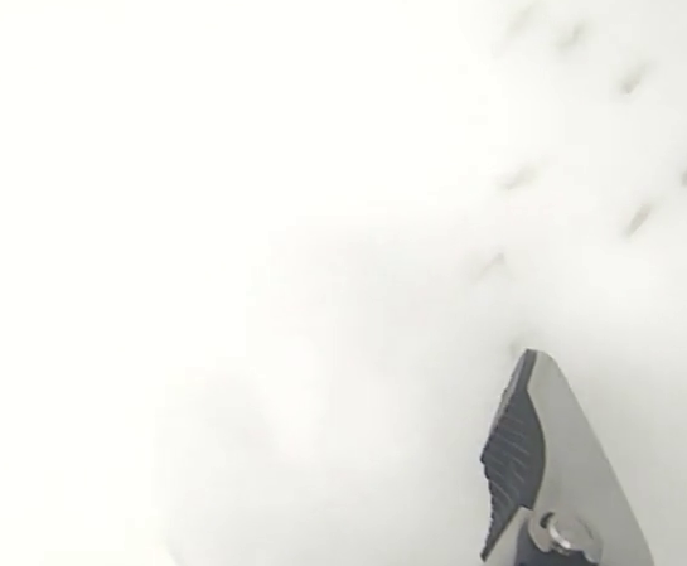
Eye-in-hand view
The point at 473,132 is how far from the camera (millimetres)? 159 millimeters
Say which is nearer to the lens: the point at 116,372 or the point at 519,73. the point at 519,73
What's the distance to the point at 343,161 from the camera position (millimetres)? 171 millimeters
